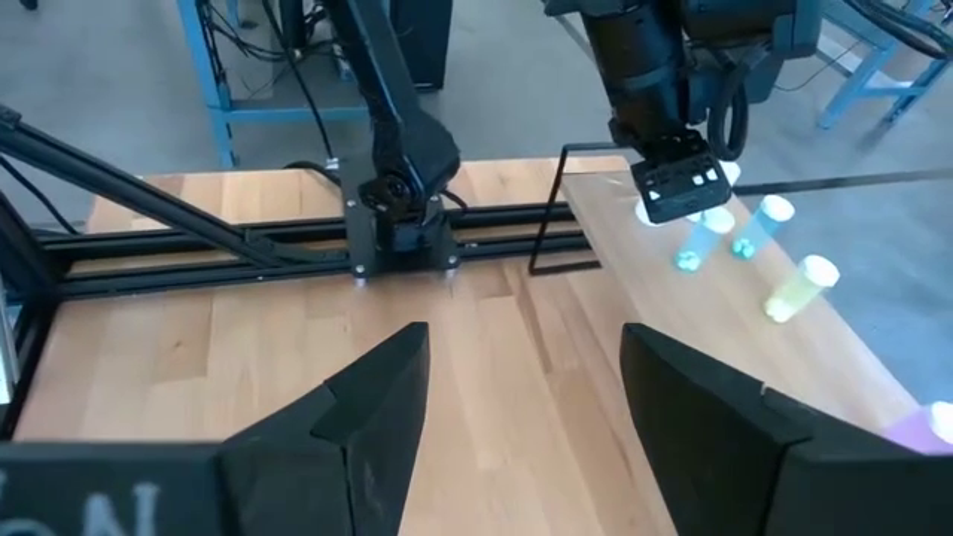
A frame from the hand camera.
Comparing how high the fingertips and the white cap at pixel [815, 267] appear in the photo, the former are lower.
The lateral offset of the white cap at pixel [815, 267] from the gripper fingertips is 26.1 centimetres to the right.
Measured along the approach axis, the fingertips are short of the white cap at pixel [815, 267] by 25.5 centimetres.
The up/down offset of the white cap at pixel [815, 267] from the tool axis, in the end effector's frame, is 7.9 centimetres down.
